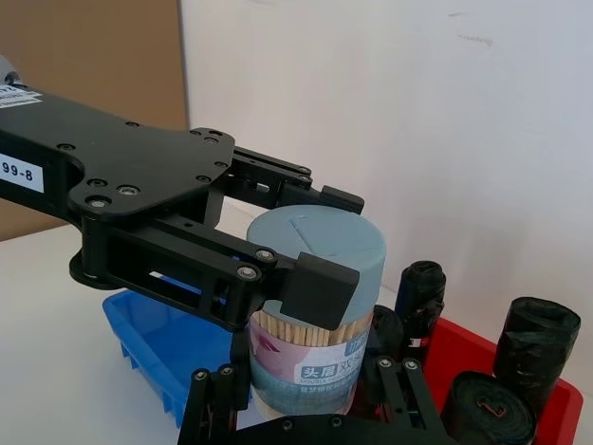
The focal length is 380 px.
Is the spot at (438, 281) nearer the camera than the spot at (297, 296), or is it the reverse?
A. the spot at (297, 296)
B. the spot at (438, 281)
A
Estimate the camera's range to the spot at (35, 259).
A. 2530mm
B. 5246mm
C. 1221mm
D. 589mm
D
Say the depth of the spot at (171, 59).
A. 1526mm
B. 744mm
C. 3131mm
B
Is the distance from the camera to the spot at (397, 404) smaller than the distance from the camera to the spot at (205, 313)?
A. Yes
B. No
B
